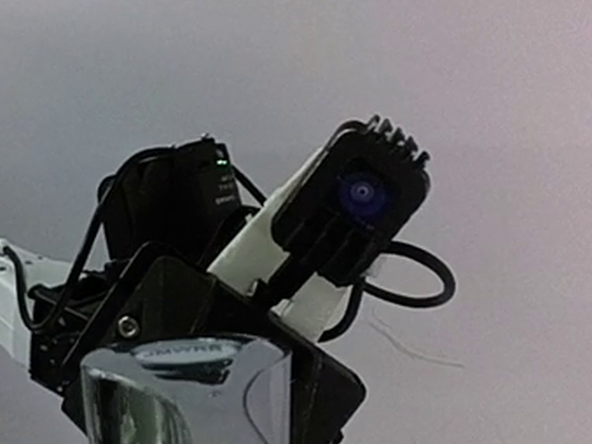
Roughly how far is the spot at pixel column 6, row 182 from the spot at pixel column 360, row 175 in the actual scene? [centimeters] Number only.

51.8

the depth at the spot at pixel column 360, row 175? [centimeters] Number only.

18.8

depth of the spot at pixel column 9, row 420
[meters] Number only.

0.631

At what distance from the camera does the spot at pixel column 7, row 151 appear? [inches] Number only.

23.0

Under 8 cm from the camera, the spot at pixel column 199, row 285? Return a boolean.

false

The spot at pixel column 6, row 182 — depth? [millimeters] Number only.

589

